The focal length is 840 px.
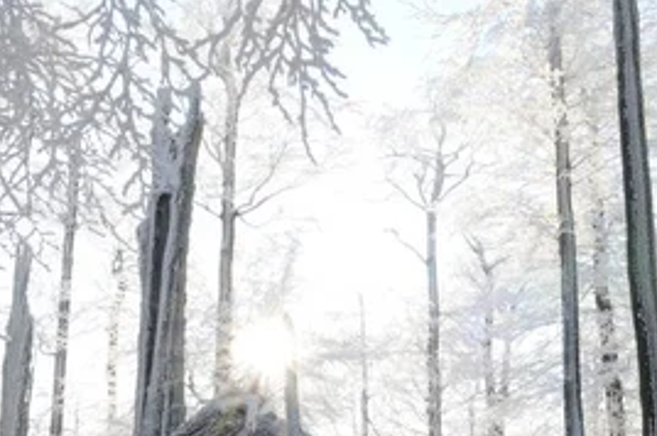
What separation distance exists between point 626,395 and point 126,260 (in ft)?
38.5

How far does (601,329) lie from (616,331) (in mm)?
1009

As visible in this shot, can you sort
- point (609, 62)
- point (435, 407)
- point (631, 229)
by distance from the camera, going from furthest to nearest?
point (435, 407) → point (609, 62) → point (631, 229)

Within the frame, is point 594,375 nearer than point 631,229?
No

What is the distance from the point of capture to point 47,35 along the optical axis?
12.7 ft

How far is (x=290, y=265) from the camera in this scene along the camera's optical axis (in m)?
17.2

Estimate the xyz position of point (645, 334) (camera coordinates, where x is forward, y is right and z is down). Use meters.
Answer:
(8.83, 3.52, 1.28)

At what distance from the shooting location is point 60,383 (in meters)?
19.1

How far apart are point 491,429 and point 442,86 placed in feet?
25.8

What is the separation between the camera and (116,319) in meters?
21.2

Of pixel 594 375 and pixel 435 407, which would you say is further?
pixel 435 407

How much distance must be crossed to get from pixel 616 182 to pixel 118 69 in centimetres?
1408

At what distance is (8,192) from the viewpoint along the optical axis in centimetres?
383

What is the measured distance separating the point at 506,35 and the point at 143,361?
869cm

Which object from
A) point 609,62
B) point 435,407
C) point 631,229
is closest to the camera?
point 631,229

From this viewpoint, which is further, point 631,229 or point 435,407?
point 435,407

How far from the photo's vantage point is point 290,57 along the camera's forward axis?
326 centimetres

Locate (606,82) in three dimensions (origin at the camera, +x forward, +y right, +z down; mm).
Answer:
(14809, 5033, -2459)

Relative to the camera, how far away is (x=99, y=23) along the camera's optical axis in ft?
12.6

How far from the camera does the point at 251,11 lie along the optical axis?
3016 millimetres

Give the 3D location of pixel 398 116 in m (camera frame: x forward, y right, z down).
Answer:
(20.56, 1.75, -2.44)

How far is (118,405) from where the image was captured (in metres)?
20.4

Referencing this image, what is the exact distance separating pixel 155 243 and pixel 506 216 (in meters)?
8.34
